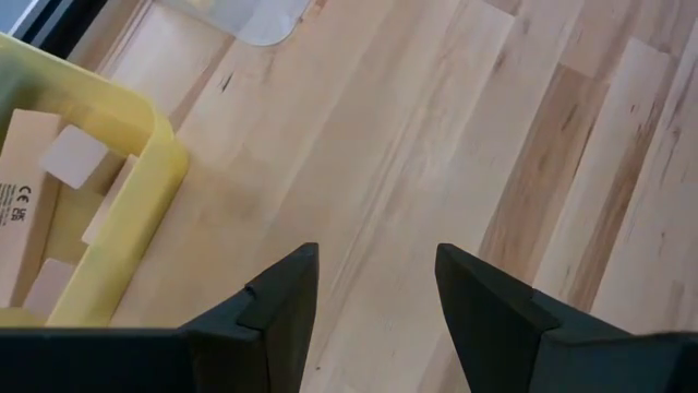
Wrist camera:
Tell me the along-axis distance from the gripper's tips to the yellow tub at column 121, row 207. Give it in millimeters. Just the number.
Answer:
68
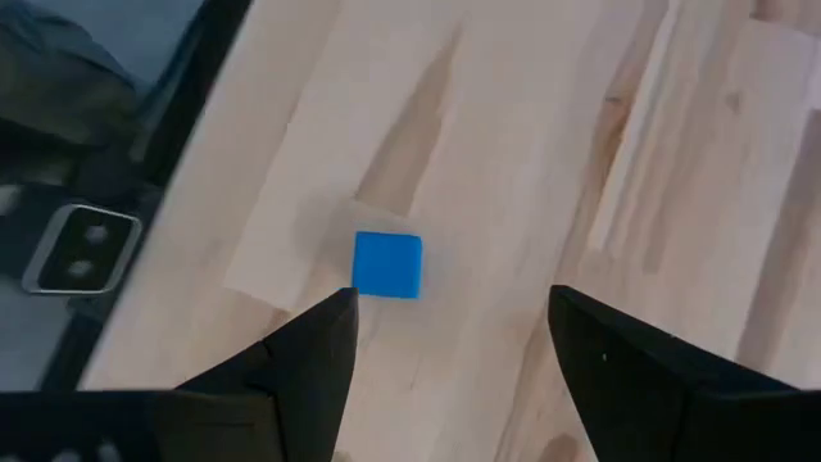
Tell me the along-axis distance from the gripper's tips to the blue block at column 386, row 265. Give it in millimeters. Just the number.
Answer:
85
